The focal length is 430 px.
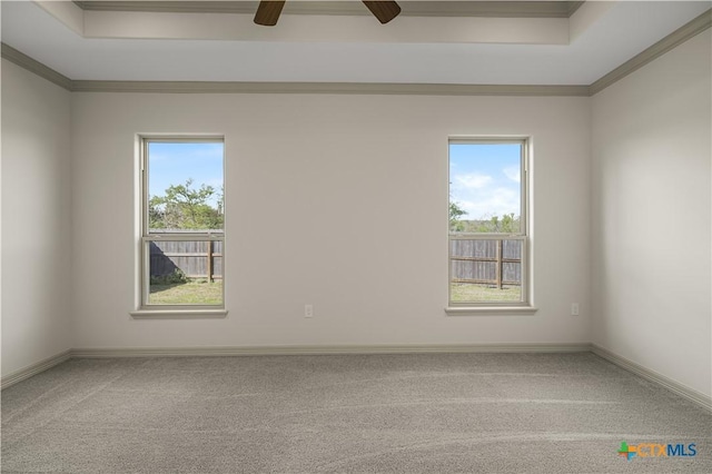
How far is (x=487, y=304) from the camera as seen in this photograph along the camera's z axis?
434 cm

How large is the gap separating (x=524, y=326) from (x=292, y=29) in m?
3.42

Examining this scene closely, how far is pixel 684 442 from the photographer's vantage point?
243 centimetres

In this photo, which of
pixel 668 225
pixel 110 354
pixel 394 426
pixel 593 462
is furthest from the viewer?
pixel 110 354

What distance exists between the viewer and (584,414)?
2.78m

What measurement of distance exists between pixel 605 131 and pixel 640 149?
1.75 feet

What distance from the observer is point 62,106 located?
13.0ft

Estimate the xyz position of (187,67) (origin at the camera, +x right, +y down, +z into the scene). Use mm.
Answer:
(-1465, -1474, 3699)

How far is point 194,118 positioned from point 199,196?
2.48ft

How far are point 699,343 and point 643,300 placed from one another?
1.96 ft

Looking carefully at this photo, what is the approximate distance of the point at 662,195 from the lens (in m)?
3.29

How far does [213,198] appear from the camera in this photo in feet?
14.1

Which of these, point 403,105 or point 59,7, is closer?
point 59,7

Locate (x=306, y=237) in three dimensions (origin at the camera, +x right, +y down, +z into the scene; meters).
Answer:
(-0.48, 0.01, 4.14)

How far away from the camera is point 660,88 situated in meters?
3.30

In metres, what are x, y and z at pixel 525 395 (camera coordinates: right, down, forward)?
(1.24, 1.16, 3.11)

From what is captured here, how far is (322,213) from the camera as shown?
4148 mm

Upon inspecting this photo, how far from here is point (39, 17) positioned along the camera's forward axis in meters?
2.88

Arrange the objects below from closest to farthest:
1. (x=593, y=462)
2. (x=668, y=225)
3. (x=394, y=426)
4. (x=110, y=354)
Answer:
(x=593, y=462)
(x=394, y=426)
(x=668, y=225)
(x=110, y=354)

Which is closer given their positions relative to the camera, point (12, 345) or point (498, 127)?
point (12, 345)

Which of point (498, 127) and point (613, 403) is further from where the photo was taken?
point (498, 127)

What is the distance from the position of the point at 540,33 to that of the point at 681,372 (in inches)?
108

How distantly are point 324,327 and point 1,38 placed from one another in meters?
3.46
